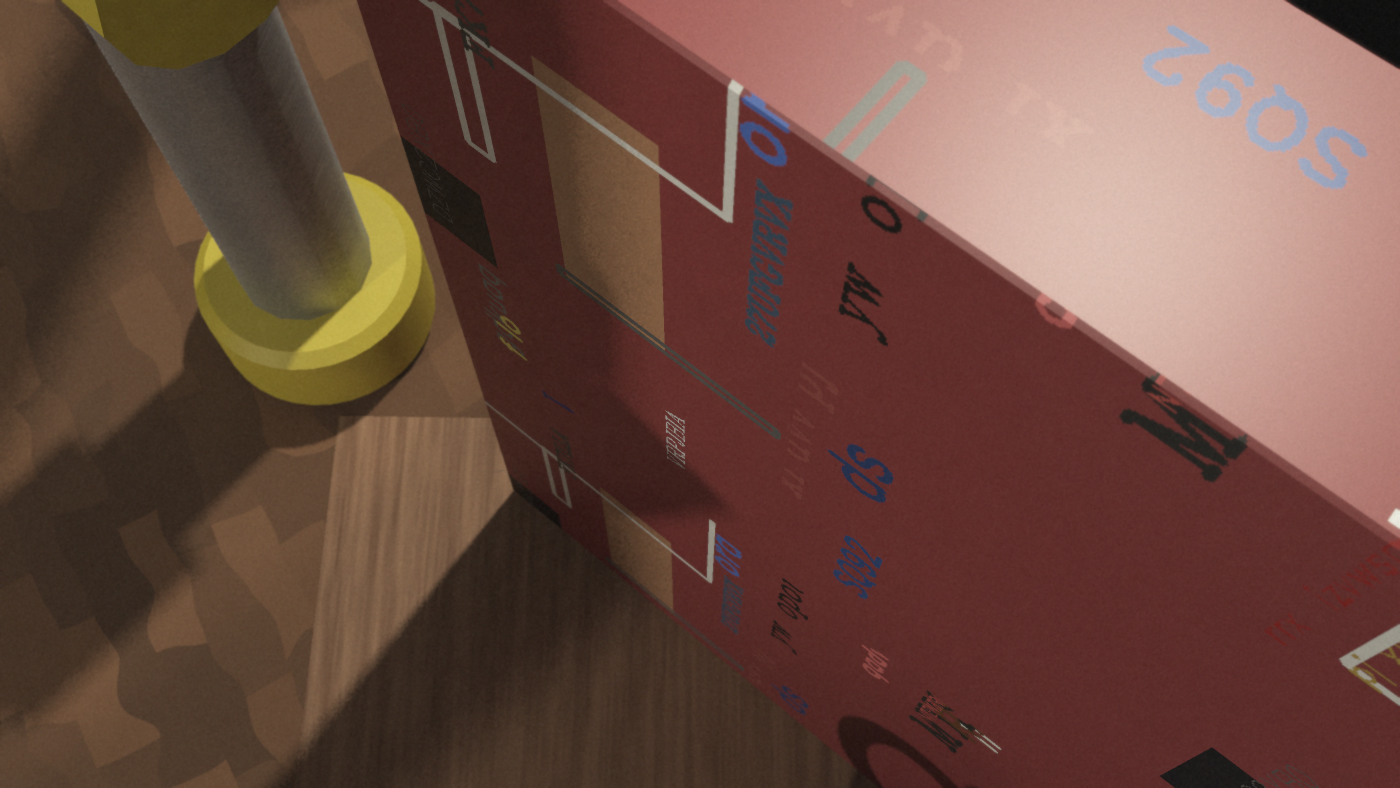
Give me the range from the camera to the surface at (1231,222). (Unit: inches) Answer: It's 6.8 inches away.
Is it the case that the surface at (303,172) is closer to the camera than the surface at (776,74)? Return a boolean. Answer: False
Find the distance between the surface at (210,170) and the camera. (Unit: inches) Answer: I'd say 14.5 inches.
